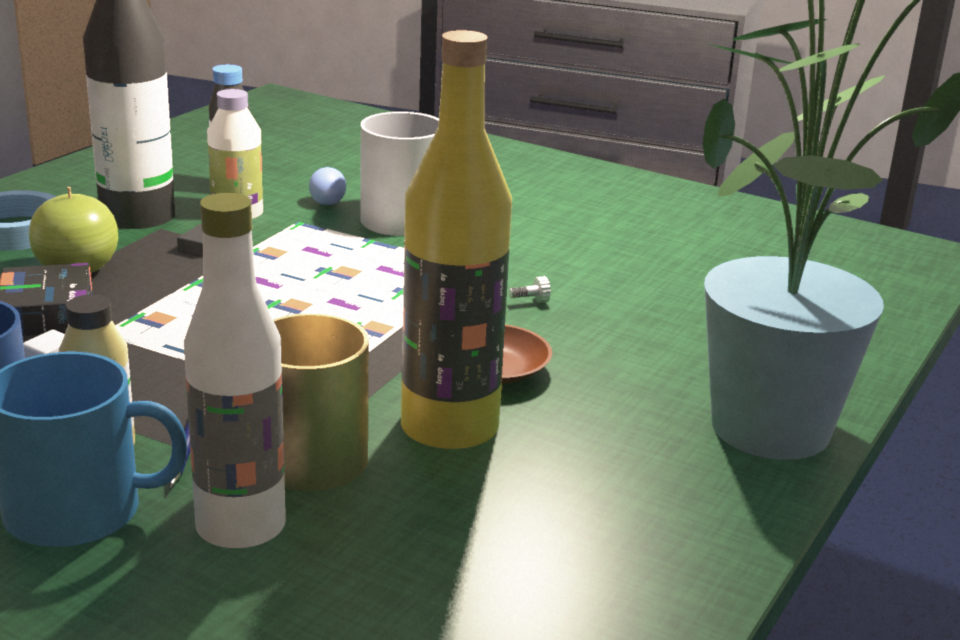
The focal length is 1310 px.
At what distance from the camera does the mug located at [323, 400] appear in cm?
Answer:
89.1 cm
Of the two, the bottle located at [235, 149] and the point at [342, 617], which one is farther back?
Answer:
the bottle located at [235, 149]
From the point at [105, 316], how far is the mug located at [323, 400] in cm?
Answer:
16.5 cm
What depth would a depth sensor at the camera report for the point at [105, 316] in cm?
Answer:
91.1 cm
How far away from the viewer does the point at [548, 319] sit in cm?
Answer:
118.1 cm
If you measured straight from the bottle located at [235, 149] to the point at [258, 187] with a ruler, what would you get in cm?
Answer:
5.2 cm
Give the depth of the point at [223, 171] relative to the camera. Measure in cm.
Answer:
133.0 cm
